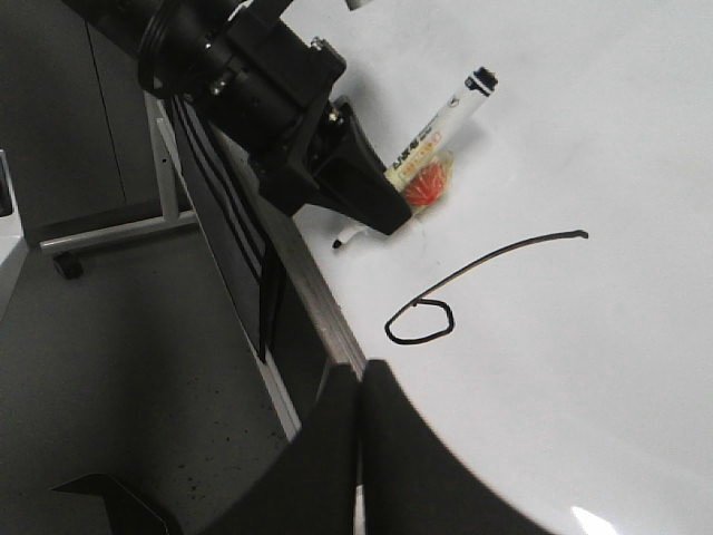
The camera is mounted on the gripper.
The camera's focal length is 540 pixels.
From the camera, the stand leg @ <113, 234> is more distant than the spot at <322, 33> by 925 mm.
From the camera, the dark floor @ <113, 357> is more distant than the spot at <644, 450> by 947 mm.
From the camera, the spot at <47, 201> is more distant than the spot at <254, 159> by 967 mm.
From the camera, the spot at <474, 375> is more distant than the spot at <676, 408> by 49 mm.
